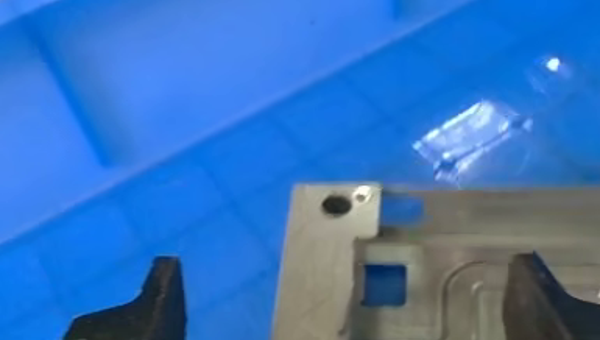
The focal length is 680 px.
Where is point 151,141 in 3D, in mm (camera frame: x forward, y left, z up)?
(293, 63, 12)

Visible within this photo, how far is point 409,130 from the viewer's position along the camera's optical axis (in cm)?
29.2

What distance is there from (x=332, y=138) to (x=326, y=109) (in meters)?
0.02

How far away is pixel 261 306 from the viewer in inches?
9.48

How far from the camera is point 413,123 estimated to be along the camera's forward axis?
29.5cm

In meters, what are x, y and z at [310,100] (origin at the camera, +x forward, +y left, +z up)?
(0.314, -0.005, 0.031)

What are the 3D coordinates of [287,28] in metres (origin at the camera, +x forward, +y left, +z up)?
(0.299, 0.005, 0.059)

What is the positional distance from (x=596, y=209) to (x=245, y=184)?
135 millimetres

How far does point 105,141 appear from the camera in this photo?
11.08 inches

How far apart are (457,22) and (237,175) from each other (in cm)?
13.5

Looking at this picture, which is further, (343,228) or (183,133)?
(183,133)

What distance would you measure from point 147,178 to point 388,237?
112mm

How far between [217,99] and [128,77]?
0.141ft

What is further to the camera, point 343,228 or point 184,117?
point 184,117

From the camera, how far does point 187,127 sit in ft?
0.98

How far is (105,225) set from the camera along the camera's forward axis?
279 mm

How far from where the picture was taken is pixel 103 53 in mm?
261

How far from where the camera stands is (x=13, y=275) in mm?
268

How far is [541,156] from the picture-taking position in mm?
272

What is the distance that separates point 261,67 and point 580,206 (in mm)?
144
